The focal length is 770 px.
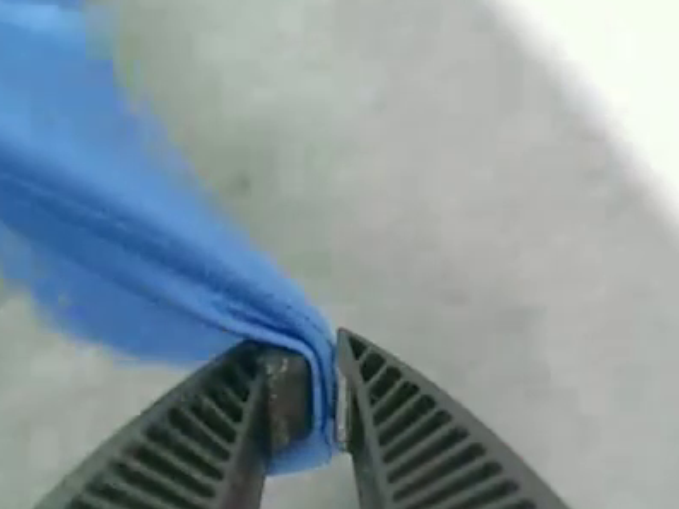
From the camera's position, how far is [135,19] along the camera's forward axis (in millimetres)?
343

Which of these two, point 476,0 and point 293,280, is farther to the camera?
point 476,0

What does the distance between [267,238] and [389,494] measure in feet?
0.894

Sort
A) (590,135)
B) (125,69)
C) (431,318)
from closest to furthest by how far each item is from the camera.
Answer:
(125,69), (431,318), (590,135)

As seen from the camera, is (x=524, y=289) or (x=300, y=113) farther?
(x=524, y=289)

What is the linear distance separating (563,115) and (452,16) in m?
0.090

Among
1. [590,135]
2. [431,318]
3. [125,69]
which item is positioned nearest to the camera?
[125,69]

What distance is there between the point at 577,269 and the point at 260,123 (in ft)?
0.668

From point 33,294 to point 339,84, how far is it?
0.564ft

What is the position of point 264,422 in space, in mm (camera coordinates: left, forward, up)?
(11, 117, -25)

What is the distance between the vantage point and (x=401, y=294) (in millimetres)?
389

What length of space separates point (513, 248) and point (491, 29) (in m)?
0.124

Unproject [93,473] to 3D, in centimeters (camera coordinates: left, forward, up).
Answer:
(2.9, 9.5, -2.6)

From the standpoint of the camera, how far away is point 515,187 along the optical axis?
42.7 centimetres

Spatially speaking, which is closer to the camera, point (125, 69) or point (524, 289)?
point (125, 69)

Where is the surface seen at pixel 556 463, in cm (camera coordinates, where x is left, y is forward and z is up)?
(-11.9, 42.3, -11.5)

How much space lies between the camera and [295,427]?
126 mm

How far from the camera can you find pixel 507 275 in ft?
1.375

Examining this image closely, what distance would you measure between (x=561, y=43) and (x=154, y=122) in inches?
9.67

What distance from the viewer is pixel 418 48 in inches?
15.93

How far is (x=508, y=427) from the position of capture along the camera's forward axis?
1.348 ft

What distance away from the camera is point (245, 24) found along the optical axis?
364 millimetres

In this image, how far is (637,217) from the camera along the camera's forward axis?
465mm
